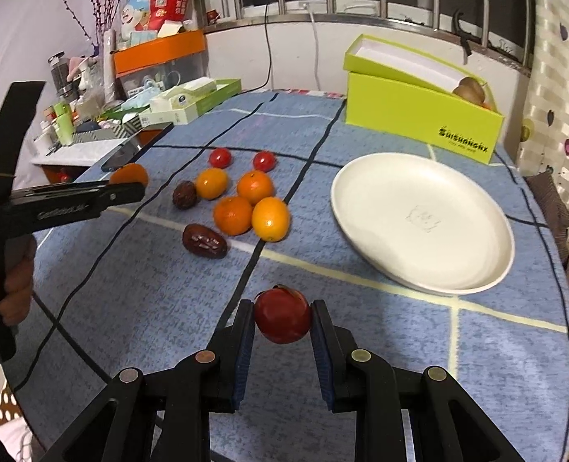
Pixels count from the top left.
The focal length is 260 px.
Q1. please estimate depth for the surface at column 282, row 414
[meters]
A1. About 0.123 meters.

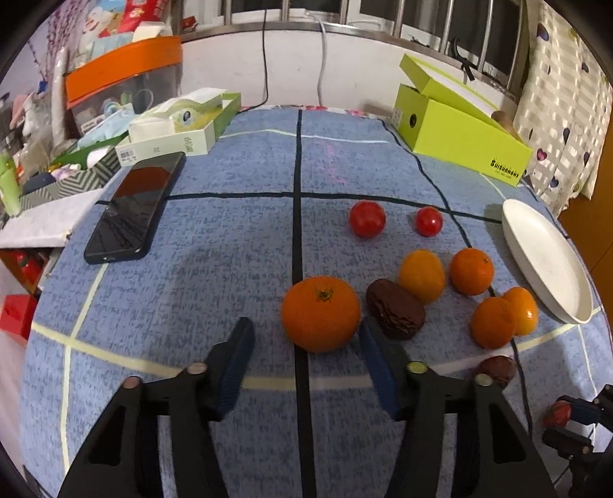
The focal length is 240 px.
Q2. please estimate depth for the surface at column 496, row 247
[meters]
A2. About 0.190 meters.

